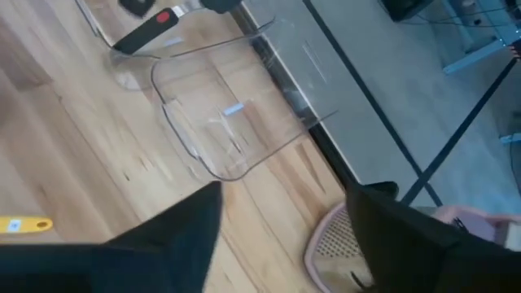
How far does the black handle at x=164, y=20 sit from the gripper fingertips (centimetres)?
37 centimetres
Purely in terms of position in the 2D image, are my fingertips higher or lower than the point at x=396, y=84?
Lower
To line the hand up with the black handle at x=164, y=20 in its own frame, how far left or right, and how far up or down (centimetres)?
Left 15 centimetres, up 9 centimetres
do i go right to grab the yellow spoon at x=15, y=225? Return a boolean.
False
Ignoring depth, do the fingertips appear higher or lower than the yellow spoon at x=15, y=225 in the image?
Higher
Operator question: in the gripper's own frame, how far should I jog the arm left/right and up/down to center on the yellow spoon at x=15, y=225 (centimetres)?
Left 27 centimetres, down 12 centimetres
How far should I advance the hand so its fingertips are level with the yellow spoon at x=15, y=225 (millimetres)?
139 millimetres
